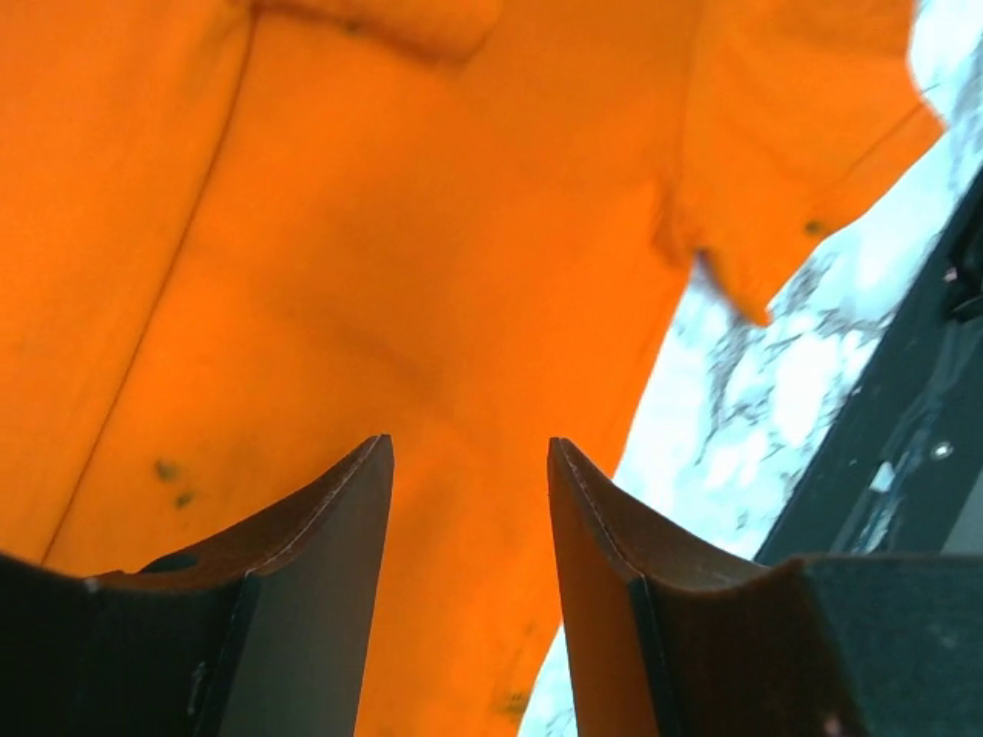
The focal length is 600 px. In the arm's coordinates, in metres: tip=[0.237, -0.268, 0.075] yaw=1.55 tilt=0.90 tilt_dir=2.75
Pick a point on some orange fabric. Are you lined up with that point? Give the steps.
Orange fabric: pixel (312, 226)
Where the gripper would land, going straight down: (406, 423)
Error right in the image ≈ -0.029 m
Error up in the image ≈ 0.063 m
Image right, in the arm's axes = (cos(yaw), sin(yaw)) = (cos(1.55), sin(1.55)) = (0.021, 1.000)
Image up, in the arm's axes = (-sin(yaw), cos(yaw)) = (-1.000, 0.021)
Move = error right × image right + error up × image up = -0.029 × (0.021, 1.000) + 0.063 × (-1.000, 0.021) = (-0.064, -0.028) m
Target = tip + move = (0.237, -0.268) + (-0.064, -0.028) = (0.173, -0.296) m
Length of the move = √((-0.064)² + (-0.028)²) = 0.070 m
Lined up (within 0.02 m)? 0.070 ≥ 0.02, so no
